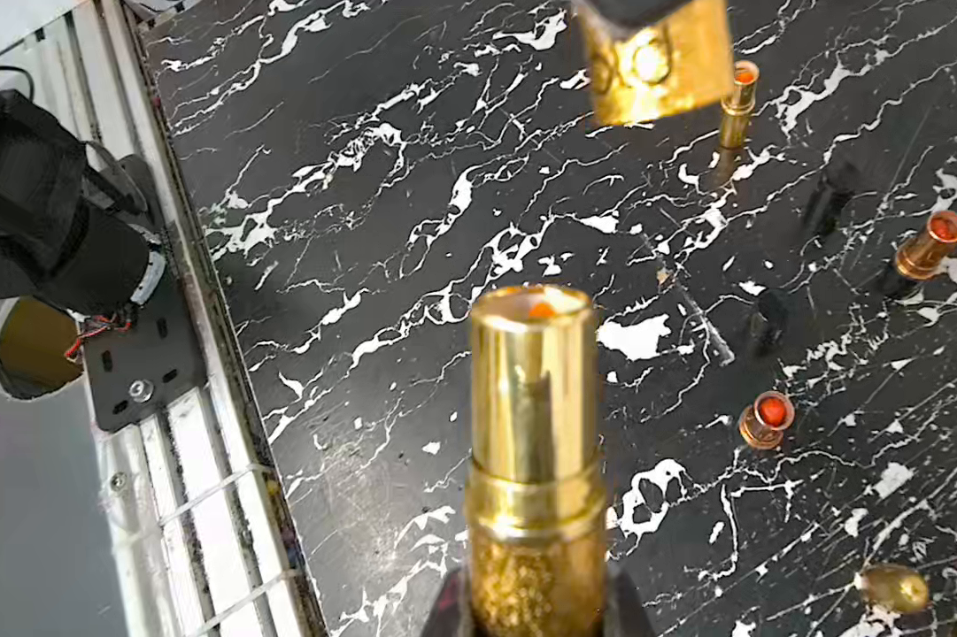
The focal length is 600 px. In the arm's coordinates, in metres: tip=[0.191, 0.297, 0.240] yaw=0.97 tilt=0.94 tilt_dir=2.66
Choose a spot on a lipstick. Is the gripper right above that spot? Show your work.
Lipstick: at (529, 402)
Where the gripper would land: (549, 599)
Offset right in the picture ≈ 0.004 m
Offset up in the picture ≈ 0.019 m
Picture right, in the arm's axes = (cos(yaw), sin(yaw)) = (cos(0.97), sin(0.97)) = (0.565, 0.825)
Picture up, in the arm's axes = (-sin(yaw), cos(yaw)) = (-0.825, 0.565)
Move = offset right * picture right + offset up * picture up = 0.004 * (0.565, 0.825) + 0.019 * (-0.825, 0.565) = (-0.013, 0.014) m
Target = tip + move = (0.191, 0.297) + (-0.013, 0.014) = (0.178, 0.311) m
Distance to move = sqrt((-0.013)^2 + 0.014^2) = 0.019 m
Lined up (within 0.02 m)? 0.019 < 0.02, so yes
